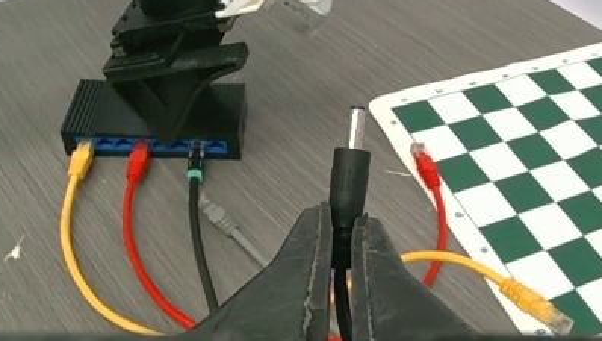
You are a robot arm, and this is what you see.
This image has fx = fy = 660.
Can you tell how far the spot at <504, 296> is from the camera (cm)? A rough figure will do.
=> About 45 cm.
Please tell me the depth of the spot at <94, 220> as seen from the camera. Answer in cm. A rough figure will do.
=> I'd estimate 50 cm.
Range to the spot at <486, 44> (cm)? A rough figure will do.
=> It's about 66 cm away.
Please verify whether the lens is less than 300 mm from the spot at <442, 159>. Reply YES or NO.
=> NO
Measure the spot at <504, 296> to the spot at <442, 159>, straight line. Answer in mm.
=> I get 136 mm.
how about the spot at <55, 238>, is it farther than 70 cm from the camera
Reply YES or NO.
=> NO
